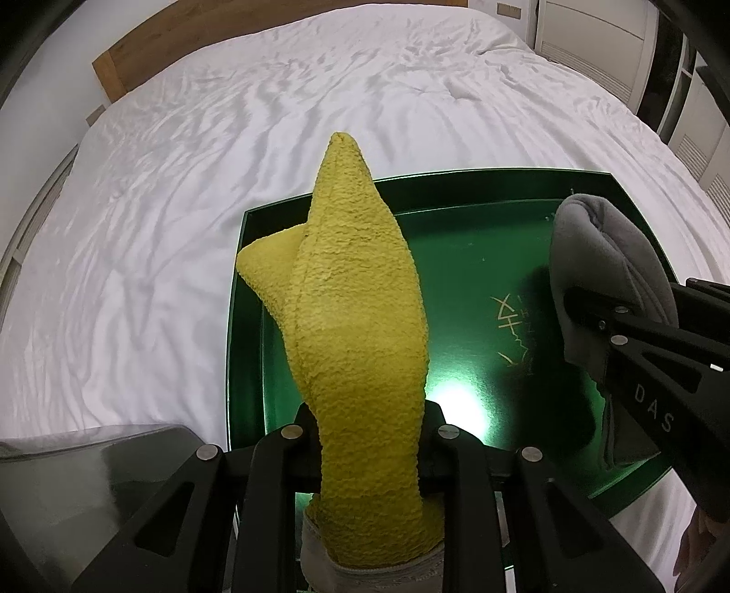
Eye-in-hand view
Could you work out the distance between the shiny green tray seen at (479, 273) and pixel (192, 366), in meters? 0.18 m.
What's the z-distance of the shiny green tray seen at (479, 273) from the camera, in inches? 6 in.
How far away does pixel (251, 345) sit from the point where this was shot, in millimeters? 139 mm.
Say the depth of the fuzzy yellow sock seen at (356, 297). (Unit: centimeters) 8 cm.
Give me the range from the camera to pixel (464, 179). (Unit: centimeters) 16 cm.
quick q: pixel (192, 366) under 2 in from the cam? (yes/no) No.
